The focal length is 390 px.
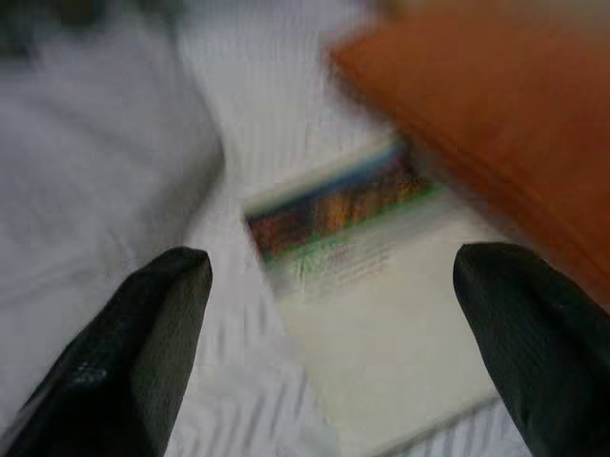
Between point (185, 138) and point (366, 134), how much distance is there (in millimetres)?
227

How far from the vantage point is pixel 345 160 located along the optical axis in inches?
17.50

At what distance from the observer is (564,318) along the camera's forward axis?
63 millimetres

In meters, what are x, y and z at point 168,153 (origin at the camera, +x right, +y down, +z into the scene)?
(-0.170, -0.090, 0.471)

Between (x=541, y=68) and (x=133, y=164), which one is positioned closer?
(x=541, y=68)

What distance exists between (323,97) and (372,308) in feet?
1.113

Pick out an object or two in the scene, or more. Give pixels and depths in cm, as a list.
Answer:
- book [382,314]: 31.4 cm

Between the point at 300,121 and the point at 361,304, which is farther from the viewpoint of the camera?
the point at 300,121

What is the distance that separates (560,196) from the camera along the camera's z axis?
0.858ft

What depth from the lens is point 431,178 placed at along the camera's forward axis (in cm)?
40.1

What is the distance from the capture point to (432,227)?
0.363m

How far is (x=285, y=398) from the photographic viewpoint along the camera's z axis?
0.281 m

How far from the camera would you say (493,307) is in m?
0.083

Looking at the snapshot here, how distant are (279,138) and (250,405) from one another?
1.072 feet

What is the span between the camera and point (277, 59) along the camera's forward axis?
649 millimetres

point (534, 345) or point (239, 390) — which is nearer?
point (534, 345)

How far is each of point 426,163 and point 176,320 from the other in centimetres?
38.2

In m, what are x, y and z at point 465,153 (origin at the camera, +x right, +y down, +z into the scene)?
(0.133, -0.063, 0.325)
